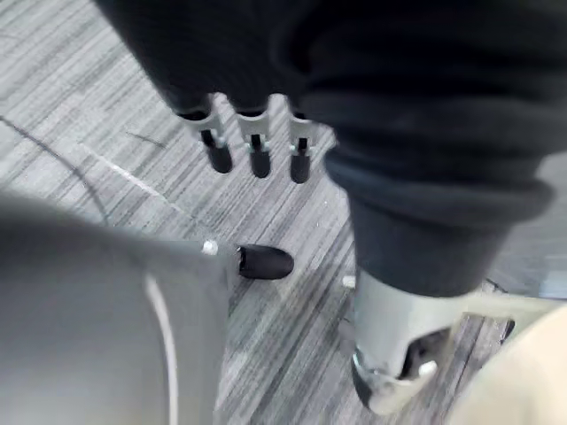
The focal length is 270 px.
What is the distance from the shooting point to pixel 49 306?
104 millimetres

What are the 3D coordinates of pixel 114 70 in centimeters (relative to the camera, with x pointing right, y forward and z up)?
(-38.1, 58.6, 32.7)

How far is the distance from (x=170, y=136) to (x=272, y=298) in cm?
41.0

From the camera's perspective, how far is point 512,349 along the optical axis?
0.595 ft

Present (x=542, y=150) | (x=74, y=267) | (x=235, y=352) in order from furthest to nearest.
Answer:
(x=235, y=352)
(x=74, y=267)
(x=542, y=150)

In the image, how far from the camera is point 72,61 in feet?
1.88

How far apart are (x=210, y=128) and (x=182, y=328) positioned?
0.13 m

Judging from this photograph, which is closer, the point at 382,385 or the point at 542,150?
the point at 542,150

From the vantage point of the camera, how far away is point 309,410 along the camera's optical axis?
533 mm

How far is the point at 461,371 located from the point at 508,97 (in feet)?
2.37

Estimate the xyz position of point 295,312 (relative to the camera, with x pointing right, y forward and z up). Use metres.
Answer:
(0.012, 0.562, -0.192)

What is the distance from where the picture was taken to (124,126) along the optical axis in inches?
22.41

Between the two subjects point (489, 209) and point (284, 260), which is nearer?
point (489, 209)

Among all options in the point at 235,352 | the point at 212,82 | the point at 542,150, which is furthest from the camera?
the point at 235,352

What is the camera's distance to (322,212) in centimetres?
61.0

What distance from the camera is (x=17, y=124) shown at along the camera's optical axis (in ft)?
1.75

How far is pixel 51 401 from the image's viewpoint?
9.9 cm

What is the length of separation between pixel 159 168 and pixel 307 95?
58.2cm

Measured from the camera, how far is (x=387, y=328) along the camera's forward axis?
112mm

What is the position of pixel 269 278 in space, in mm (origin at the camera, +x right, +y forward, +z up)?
(-40, 537, -117)

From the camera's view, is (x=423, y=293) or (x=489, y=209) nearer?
(x=489, y=209)

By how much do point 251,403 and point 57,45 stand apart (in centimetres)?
84.6

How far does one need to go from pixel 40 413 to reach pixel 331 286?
1.731ft
